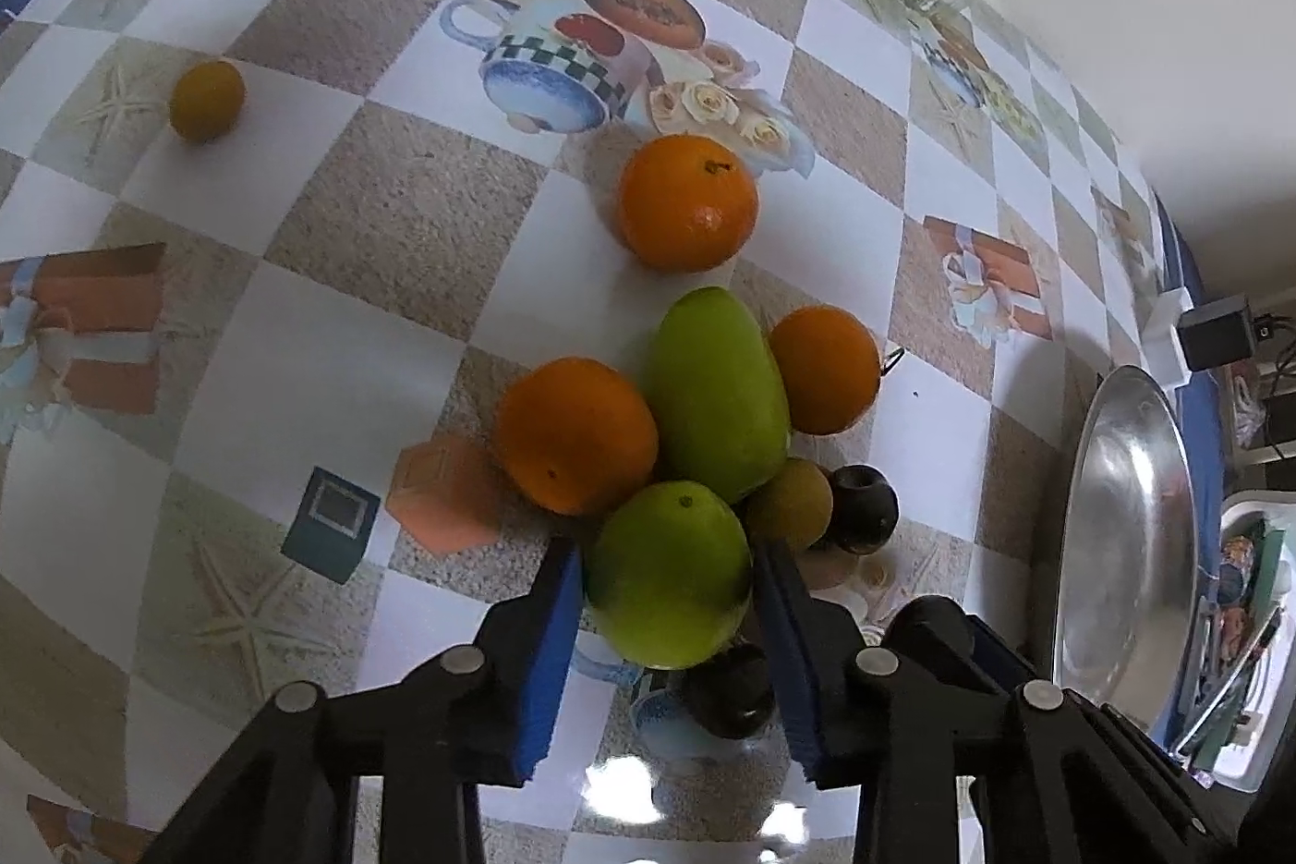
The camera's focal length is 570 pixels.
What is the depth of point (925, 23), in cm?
26.7
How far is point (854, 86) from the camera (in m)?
0.22
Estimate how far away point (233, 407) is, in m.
0.12
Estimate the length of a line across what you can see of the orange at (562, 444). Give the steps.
Actual span ≈ 3.6 cm
Opposite edges: (507, 478), (642, 397)
Span in pixels = √((642 - 507)² + (478 - 397)²) = 157 px
